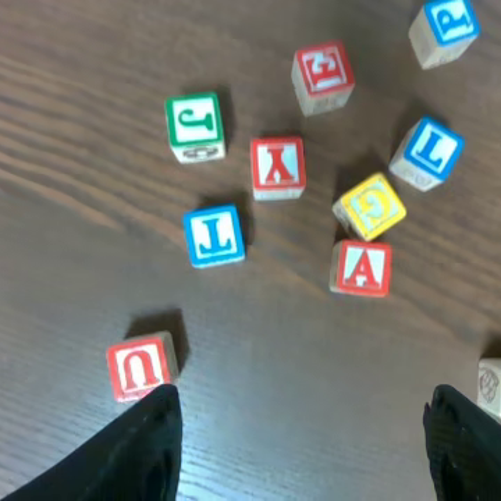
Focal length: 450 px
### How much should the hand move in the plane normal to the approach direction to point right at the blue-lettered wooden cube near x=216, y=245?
Go 4.7 cm left and 3.7 cm down.

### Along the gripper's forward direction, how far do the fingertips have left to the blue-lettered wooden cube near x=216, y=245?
That'd be 15.8 cm.

